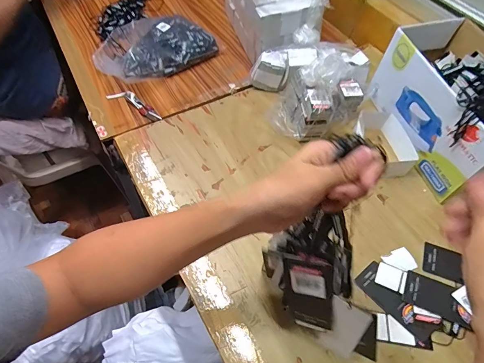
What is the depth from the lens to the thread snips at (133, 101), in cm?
65.2
